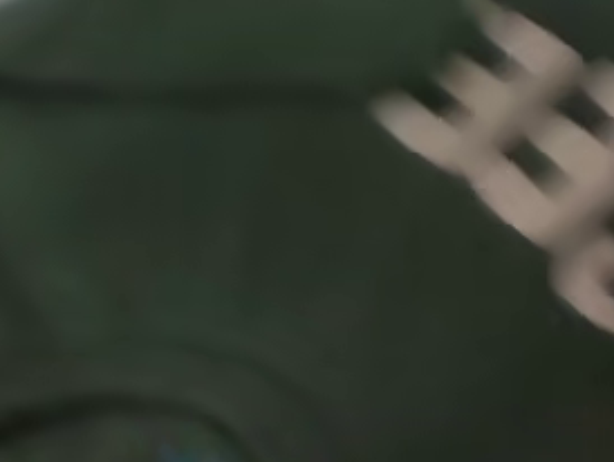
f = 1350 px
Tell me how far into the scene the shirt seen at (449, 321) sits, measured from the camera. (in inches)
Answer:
14.8 inches
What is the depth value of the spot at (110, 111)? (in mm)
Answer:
480 millimeters
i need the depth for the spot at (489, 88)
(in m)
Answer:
0.422 meters
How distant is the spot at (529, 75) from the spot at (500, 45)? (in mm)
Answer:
17 millimeters
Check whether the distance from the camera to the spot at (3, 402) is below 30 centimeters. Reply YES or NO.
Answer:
NO
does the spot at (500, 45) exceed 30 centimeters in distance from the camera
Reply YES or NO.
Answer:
YES
